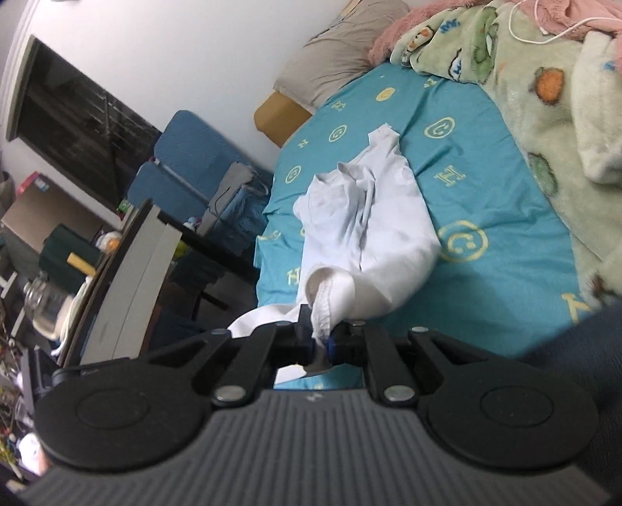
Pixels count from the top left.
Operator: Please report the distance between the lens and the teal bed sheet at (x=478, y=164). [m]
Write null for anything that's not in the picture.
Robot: The z-distance from the camera to the teal bed sheet at (x=478, y=164) is 0.432 m.
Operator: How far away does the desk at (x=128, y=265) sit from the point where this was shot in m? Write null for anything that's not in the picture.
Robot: Relative to the camera, the desk at (x=128, y=265) sits at a depth of 0.769 m.
